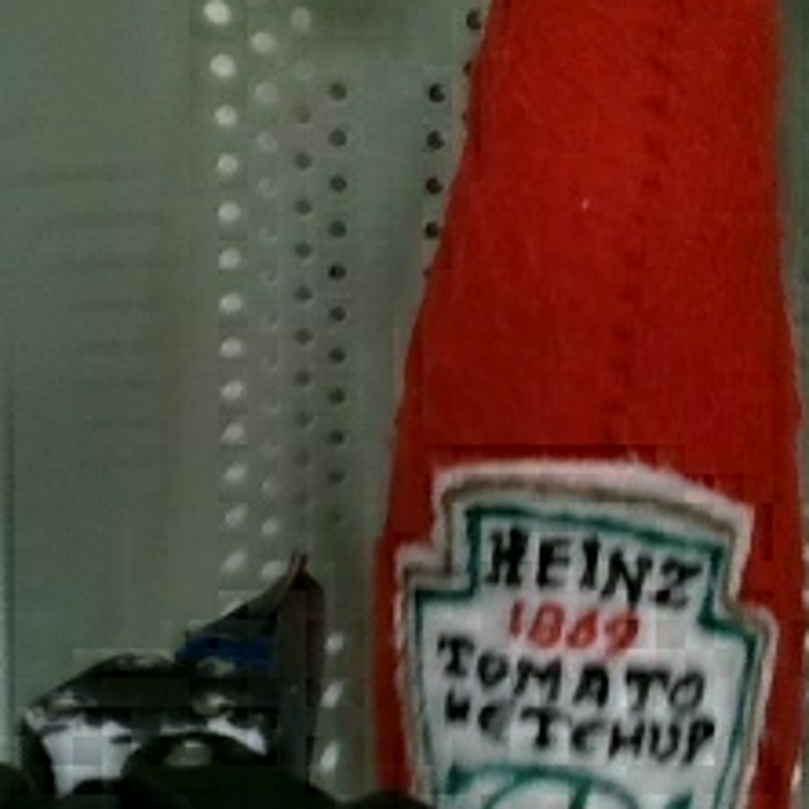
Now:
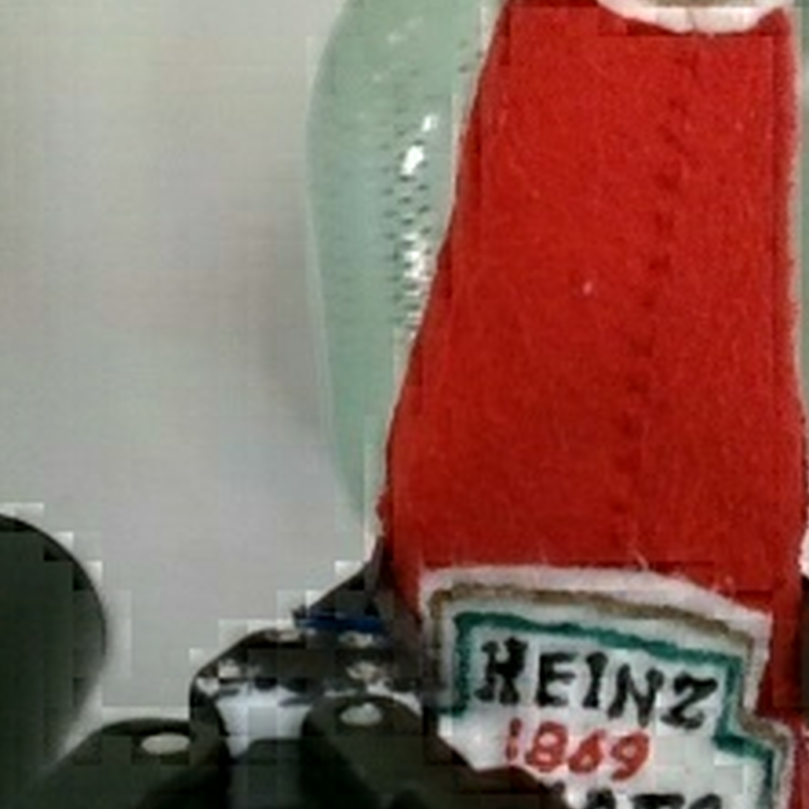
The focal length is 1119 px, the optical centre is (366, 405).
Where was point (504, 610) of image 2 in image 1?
moved
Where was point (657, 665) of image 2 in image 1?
moved
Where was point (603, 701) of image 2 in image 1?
moved
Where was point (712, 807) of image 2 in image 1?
moved
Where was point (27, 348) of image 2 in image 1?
out of view
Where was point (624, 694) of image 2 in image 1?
moved
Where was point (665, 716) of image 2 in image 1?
moved
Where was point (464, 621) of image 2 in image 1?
moved
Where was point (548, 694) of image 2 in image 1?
moved
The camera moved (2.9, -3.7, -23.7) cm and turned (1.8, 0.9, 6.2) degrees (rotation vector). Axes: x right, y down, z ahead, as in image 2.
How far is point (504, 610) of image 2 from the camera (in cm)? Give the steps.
Same point in image 1: it moved, so can't triangulate
Depth ≈ 13.6 cm
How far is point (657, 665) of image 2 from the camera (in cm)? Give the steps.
Same point in image 1: it moved, so can't triangulate
Depth ≈ 13.6 cm
